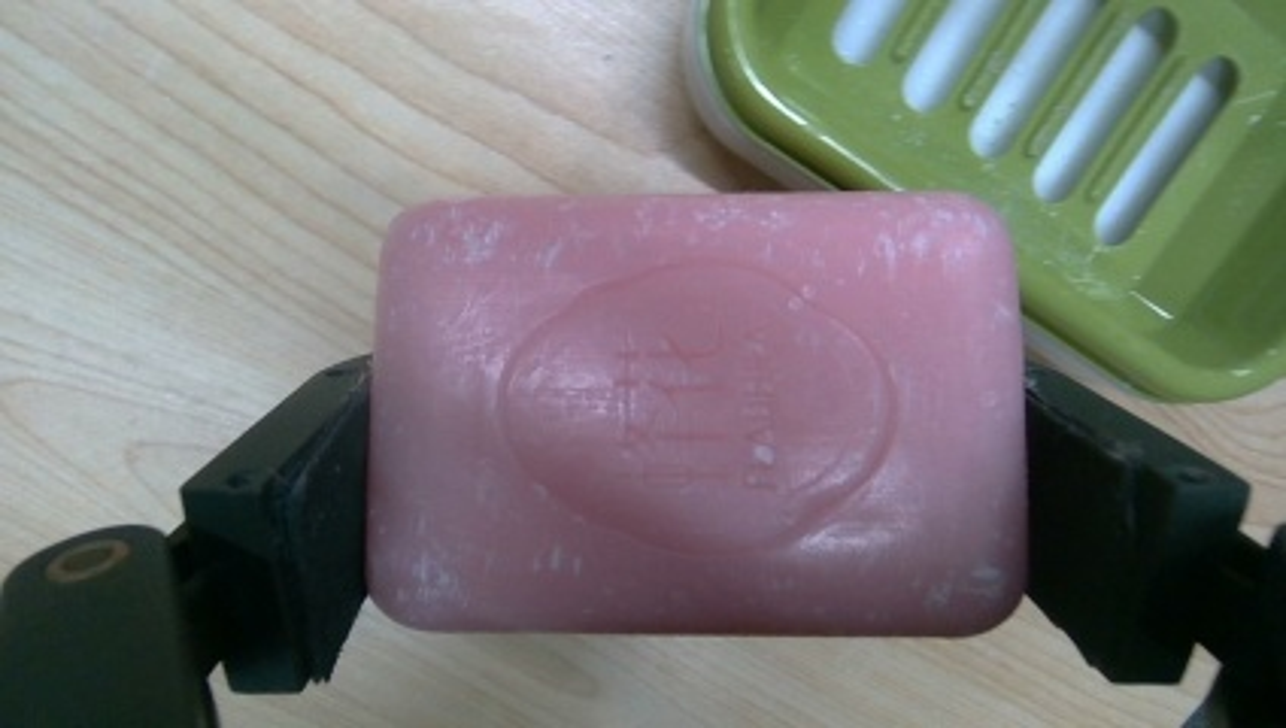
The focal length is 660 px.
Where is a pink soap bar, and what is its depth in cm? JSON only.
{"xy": [699, 380], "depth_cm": 7.1}
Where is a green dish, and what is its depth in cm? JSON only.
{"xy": [1135, 98], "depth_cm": 13.7}
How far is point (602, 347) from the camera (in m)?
0.07
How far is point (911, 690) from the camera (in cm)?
16.4
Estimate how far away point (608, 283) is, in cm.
7.2
